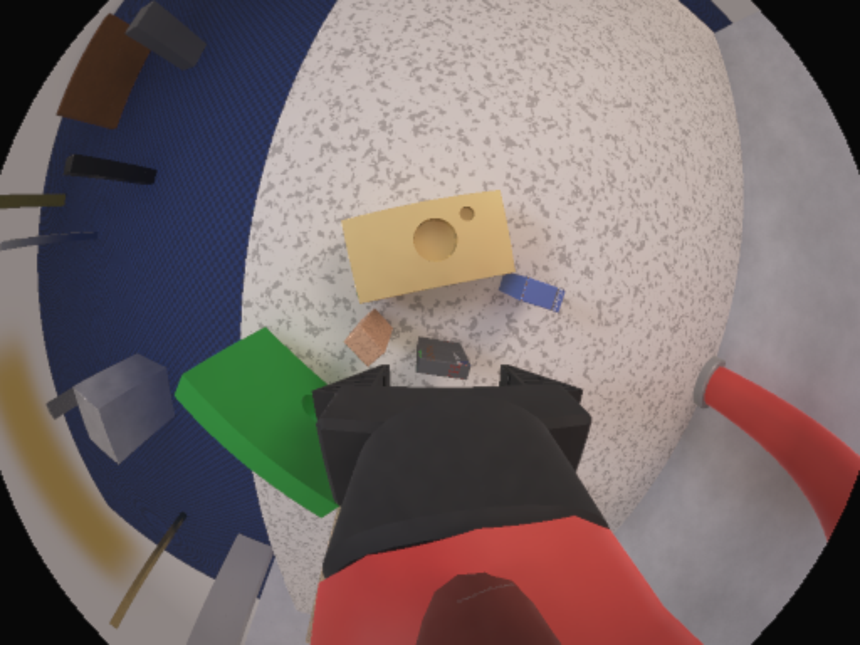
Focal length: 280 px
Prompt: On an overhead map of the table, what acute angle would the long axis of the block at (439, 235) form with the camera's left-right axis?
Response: 11 deg.

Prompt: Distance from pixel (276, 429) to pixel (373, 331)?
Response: 10 cm.

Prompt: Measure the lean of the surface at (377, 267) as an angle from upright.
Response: 90 deg.

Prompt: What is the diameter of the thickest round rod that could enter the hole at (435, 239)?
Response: 3 cm.

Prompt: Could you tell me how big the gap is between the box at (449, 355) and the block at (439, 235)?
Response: 5 cm.

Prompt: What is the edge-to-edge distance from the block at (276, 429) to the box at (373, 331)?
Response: 7 cm.

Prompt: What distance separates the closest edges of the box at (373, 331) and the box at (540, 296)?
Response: 10 cm.

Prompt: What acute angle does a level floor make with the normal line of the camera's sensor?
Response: 76 deg.

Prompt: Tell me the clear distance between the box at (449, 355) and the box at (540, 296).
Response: 6 cm.

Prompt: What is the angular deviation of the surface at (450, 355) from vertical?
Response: 1 deg.

